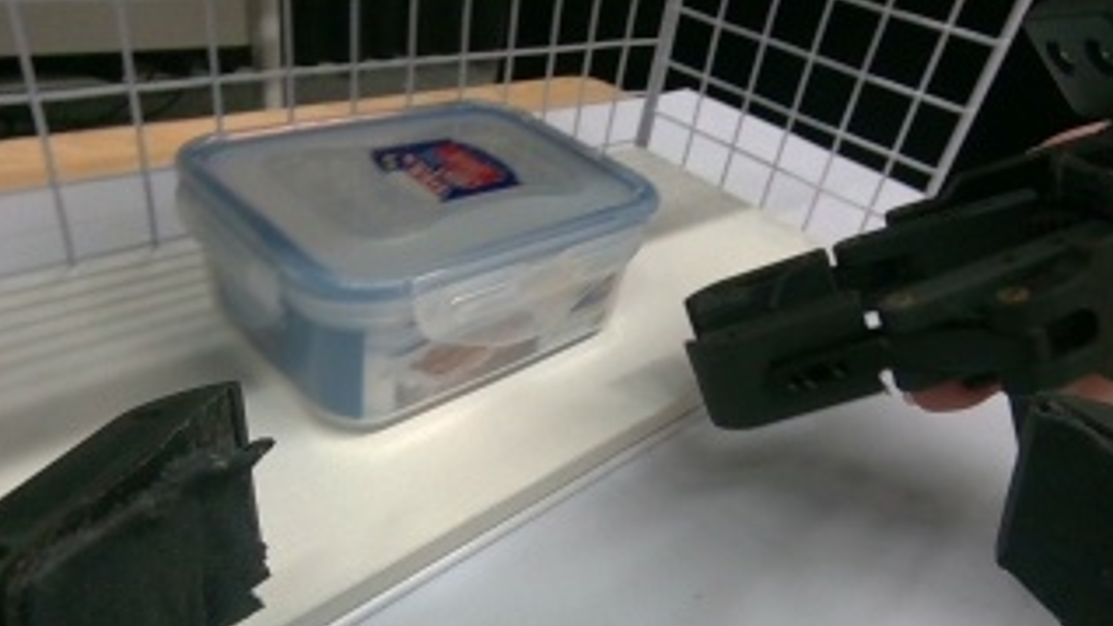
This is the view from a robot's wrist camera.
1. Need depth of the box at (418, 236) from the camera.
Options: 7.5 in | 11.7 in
7.5 in
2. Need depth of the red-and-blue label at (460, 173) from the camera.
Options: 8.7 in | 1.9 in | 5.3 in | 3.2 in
8.7 in
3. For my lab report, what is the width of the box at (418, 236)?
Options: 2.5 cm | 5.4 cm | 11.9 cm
11.9 cm
